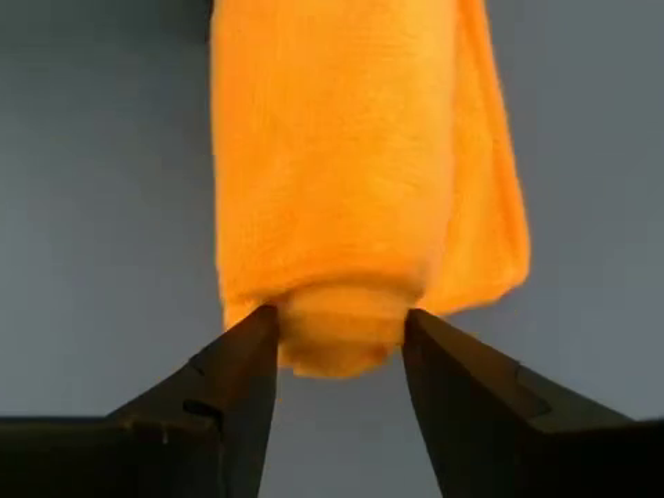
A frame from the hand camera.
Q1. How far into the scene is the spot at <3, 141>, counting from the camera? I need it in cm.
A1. The camera is 13.4 cm from the spot at <3, 141>.

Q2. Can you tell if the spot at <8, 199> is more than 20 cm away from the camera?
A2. no

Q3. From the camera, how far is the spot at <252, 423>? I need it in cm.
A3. It's roughly 7.3 cm from the lens.

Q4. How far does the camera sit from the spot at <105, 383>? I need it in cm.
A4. Maybe 13.7 cm.

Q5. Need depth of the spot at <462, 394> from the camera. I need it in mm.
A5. Its depth is about 77 mm.

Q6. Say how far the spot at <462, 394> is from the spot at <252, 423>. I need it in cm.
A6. My estimate is 3.5 cm.

